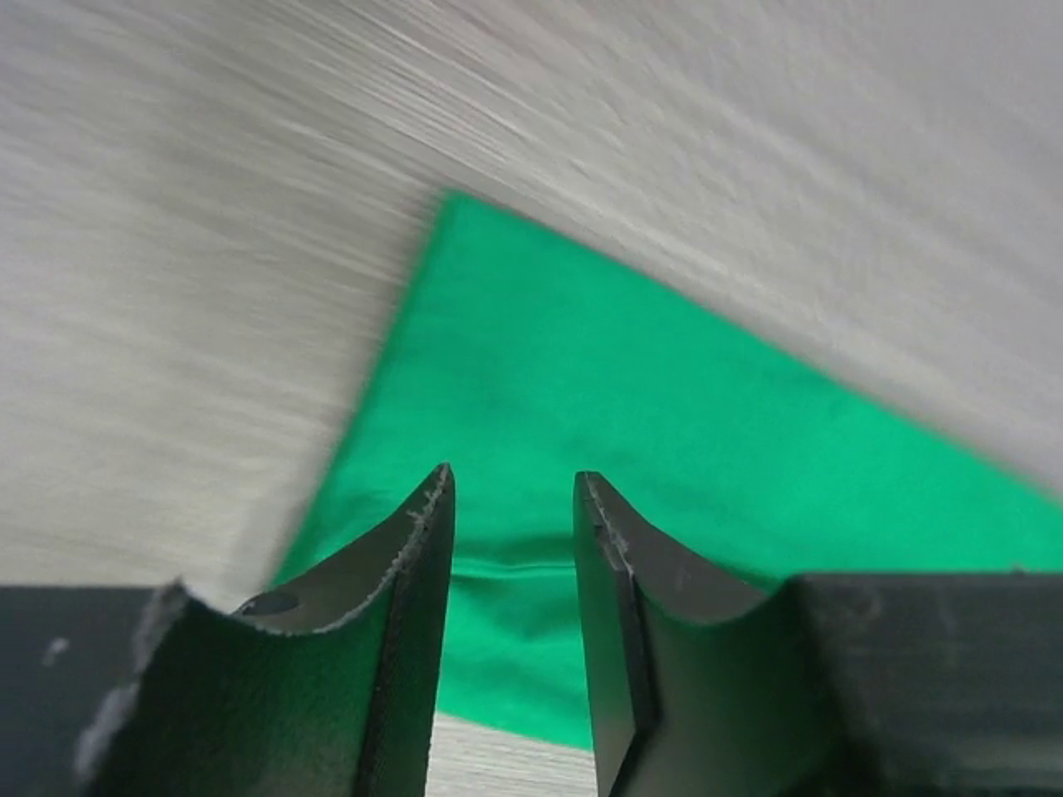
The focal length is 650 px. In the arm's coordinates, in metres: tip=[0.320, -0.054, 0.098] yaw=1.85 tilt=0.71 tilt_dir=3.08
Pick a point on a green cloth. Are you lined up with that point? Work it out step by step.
Green cloth: at (540, 364)
Spot straight below the gripper: (454, 404)
Offset right in the image ~ 0.031 m
Offset up in the image ~ 0.012 m
Image right, in the arm's axes = (cos(yaw), sin(yaw)) = (cos(1.85), sin(1.85)) = (-0.276, 0.961)
Image up, in the arm's axes = (-sin(yaw), cos(yaw)) = (-0.961, -0.276)
Move = offset right * image right + offset up * image up = 0.031 * (-0.276, 0.961) + 0.012 * (-0.961, -0.276) = (-0.020, 0.026) m
New position = tip + move = (0.320, -0.054) + (-0.020, 0.026) = (0.300, -0.028) m
Distance to move = sqrt((-0.020)**2 + 0.026**2) = 0.033 m
Lined up (within 0.02 m)? 0.033 >= 0.02, so no
